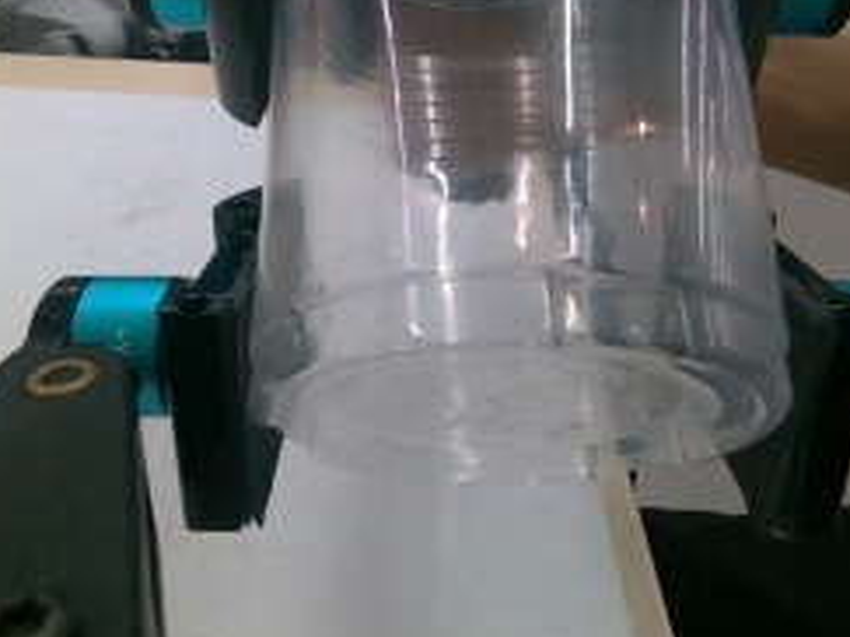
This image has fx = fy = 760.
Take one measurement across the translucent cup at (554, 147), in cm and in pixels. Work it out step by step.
Real span ≈ 5.3 cm
Endpoints: (274, 147), (753, 147)
Span in pixels = 753 − 274 = 479 px
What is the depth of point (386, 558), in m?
0.238
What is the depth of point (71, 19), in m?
1.838
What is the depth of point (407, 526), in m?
0.248
